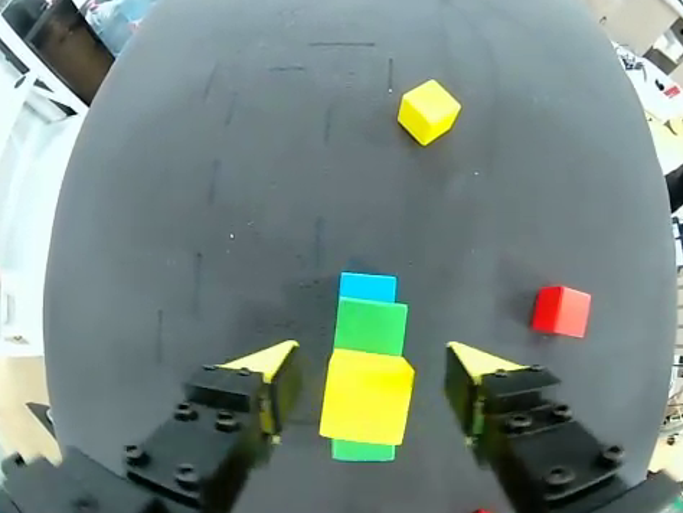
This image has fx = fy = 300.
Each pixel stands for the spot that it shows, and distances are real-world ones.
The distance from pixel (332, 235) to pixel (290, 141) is 3.1in.
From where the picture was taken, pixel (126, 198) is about 8.4in away.
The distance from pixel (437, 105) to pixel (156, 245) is 9.1in.
